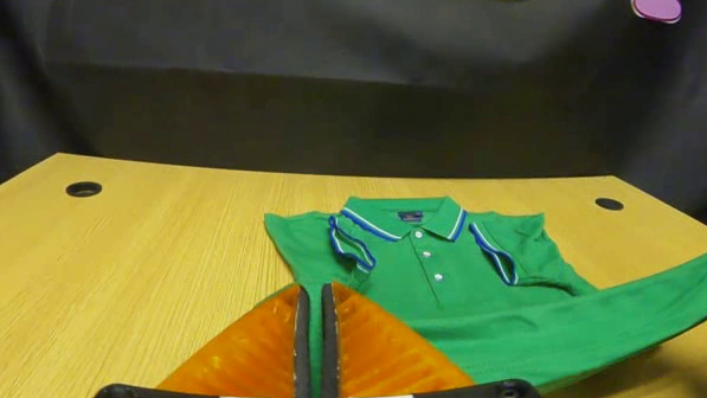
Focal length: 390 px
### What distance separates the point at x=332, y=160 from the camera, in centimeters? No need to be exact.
58 centimeters

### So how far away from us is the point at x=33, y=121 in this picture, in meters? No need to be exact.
0.50 meters

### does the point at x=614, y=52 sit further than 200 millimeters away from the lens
yes

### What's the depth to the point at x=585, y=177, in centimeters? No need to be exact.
65 centimeters

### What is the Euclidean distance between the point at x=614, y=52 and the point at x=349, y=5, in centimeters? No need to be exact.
50 centimeters

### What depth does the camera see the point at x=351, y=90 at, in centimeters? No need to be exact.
53 centimeters

